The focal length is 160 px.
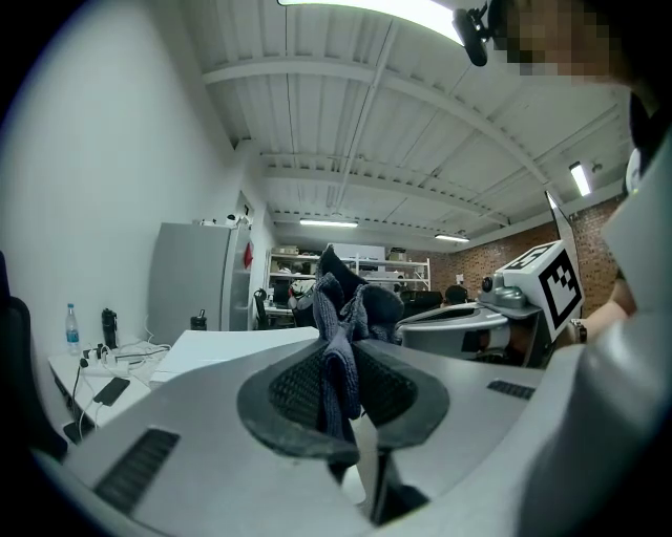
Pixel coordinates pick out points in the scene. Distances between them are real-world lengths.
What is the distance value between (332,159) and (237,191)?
1.331m

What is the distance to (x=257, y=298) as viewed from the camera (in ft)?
7.018

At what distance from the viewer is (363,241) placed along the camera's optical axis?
409.5cm

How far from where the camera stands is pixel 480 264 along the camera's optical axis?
3.624m

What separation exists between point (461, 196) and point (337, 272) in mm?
3573

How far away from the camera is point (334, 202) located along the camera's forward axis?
10.386 ft

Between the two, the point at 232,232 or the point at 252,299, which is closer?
the point at 232,232

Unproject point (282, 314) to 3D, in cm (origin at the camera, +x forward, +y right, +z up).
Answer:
(269.2, -95.7, -91.5)

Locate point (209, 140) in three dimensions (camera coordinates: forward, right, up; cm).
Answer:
(101.4, -117.8, 114.4)

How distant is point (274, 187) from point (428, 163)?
8.387ft

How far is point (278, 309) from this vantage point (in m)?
2.720

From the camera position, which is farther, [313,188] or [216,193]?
[313,188]

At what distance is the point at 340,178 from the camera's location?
2.225 m

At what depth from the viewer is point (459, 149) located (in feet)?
4.867

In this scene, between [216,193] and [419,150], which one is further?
[419,150]

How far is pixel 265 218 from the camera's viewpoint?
10.216 feet

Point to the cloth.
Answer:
(342, 315)

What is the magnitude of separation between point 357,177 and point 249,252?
1988 mm
